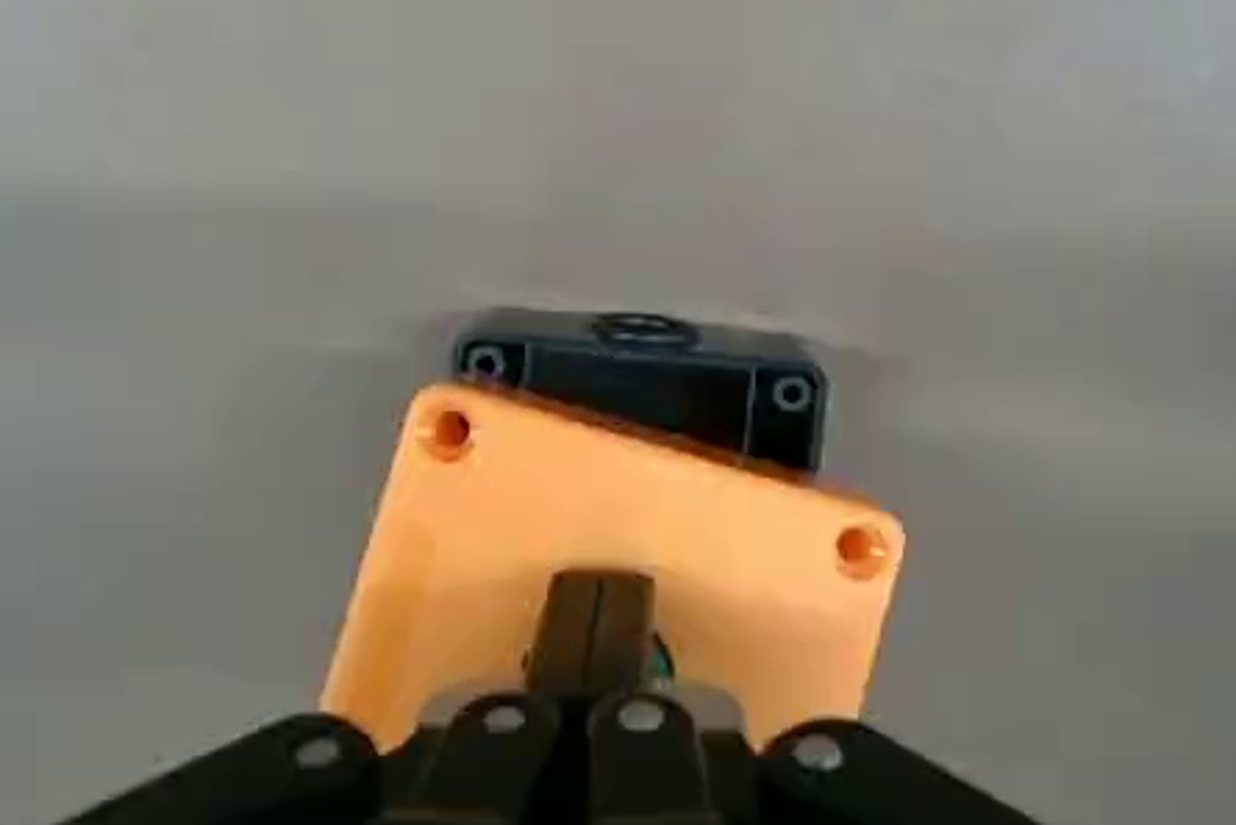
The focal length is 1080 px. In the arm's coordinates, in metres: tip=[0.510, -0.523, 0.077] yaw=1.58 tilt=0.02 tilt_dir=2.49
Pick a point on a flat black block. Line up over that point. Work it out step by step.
Flat black block: at (640, 379)
Going straight down, the gripper lands at: (625, 478)
Error right in the picture: about 0.004 m
Error up in the picture: about 0.028 m
Picture right, in the arm's axes = (cos(yaw), sin(yaw)) = (cos(1.58), sin(1.58)) = (-0.009, 1.000)
Picture up, in the arm's axes = (-sin(yaw), cos(yaw)) = (-1.000, -0.009)
Move = error right * picture right + error up * picture up = 0.004 * (-0.009, 1.000) + 0.028 * (-1.000, -0.009) = (-0.028, 0.004) m
New position = tip + move = (0.510, -0.523) + (-0.028, 0.004) = (0.482, -0.519) m
Length of the move = sqrt((-0.028)^2 + 0.004^2) = 0.028 m
Lined up already (within 0.02 m)? 0.028 >= 0.02, so no
